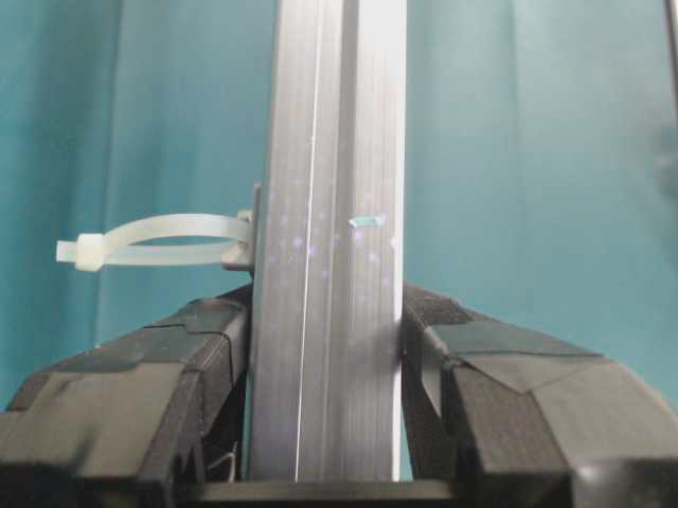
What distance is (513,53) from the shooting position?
1.589ft

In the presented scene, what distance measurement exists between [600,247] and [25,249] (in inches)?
14.42

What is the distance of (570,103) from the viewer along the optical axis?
476mm

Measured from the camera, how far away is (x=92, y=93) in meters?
0.441

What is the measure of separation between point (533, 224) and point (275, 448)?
36.8 cm

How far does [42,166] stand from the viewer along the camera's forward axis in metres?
0.418

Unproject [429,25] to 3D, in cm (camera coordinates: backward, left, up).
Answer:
(-48.7, -7.4, 16.2)

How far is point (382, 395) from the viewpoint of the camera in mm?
121

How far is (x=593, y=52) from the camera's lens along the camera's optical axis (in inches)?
19.22

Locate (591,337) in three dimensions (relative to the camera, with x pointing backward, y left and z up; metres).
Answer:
(-0.436, -0.171, -0.057)

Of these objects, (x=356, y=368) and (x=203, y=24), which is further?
(x=203, y=24)

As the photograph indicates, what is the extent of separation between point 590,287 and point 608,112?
0.422ft

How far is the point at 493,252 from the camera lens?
449 mm

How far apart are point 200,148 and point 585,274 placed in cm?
26.5

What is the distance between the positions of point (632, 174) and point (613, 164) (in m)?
0.014

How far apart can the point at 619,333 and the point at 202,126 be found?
0.300m

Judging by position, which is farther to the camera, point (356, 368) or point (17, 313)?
point (17, 313)

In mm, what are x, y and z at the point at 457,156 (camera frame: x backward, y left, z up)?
(-462, -89, 64)

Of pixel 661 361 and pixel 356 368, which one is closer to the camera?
pixel 356 368

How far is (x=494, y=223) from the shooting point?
453 mm

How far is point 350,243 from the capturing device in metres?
0.125
